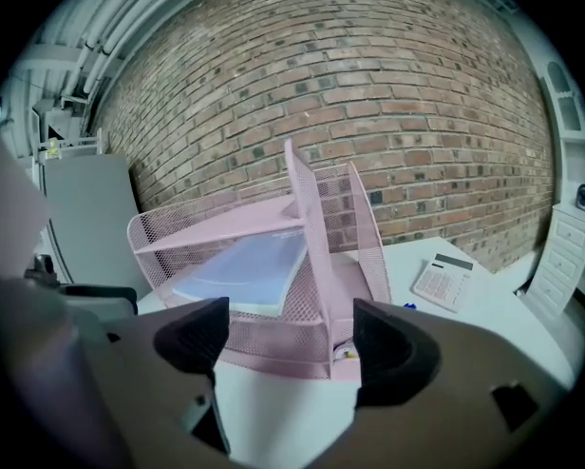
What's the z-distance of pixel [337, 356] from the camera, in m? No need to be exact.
About 0.17 m.
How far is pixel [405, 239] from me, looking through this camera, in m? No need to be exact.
About 0.46 m.
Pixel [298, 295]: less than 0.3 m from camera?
Yes.
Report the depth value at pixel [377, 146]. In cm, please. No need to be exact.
About 37 cm.
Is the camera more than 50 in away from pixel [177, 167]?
No.
